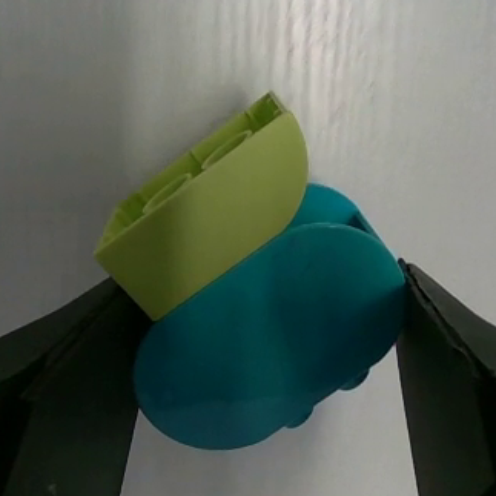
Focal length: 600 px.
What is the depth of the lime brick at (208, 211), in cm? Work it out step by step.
Actual size ≈ 4.5 cm
Opposite edges: (117, 281), (303, 140)
Apparent size = √((303 − 117)² + (281 − 140)²) = 233 px
Depth = focal length × actual size ÷ apparent size = 600 × 4.5 ÷ 233 = 11.6 cm
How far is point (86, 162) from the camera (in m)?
0.162
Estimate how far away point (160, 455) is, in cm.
7.3
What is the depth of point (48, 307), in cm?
17.1
